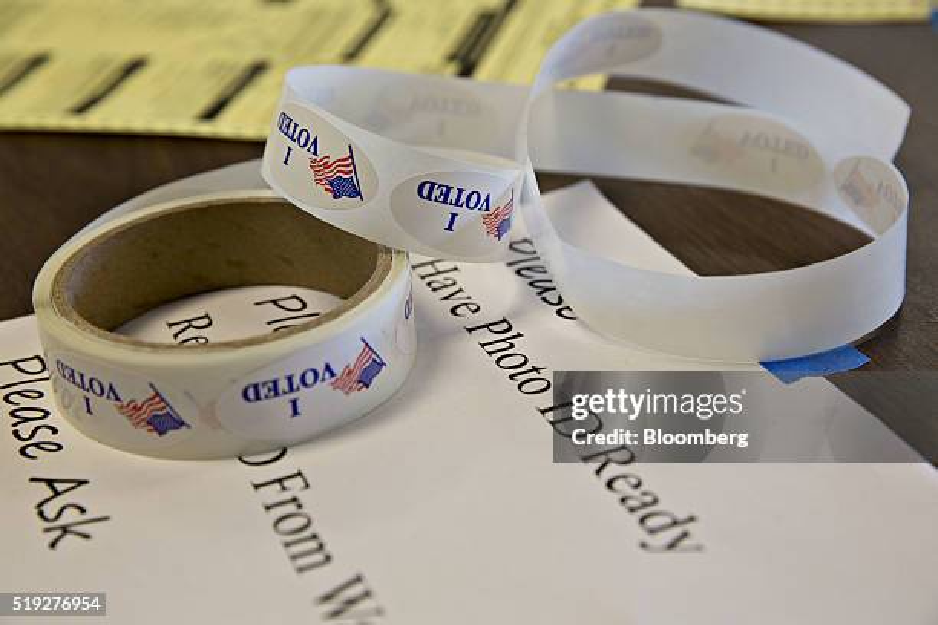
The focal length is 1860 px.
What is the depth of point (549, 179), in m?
0.517
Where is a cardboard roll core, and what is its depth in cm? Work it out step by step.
Position in the image: (212, 264)
Edges: (52, 279), (387, 248)
Apparent size = sqrt((387 - 52)^2 + (279 - 248)^2) = 336 px
Physical size ≈ 8.2 cm
Depth = focal length * physical size / apparent size = 1860 * 8.2 / 336 = 45.4 cm
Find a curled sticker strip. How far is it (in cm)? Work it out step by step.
Position in the image: (506, 134)
Edges: (272, 134), (906, 207)
Apparent size = sqrt((906 - 272)^2 + (207 - 134)^2) = 638 px
Physical size ≈ 17.3 cm
Depth = focal length * physical size / apparent size = 1860 * 17.3 / 638 = 50.4 cm
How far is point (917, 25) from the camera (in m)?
0.610
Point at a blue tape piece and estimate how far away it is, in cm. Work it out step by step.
Position in the image: (817, 363)
Edges: (768, 371), (866, 356)
Apparent size = sqrt((866 - 768)^2 + (371 - 356)^2) = 99 px
Physical size ≈ 2.3 cm
Depth = focal length * physical size / apparent size = 1860 * 2.3 / 99 = 43.2 cm
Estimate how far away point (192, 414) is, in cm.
39.2
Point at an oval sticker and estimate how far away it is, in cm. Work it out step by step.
Position in the image: (121, 405)
Edges: (52, 376), (193, 432)
Apparent size = sqrt((193 - 52)^2 + (432 - 376)^2) = 152 px
Physical size ≈ 3.2 cm
Depth = focal length * physical size / apparent size = 1860 * 3.2 / 152 = 39.2 cm
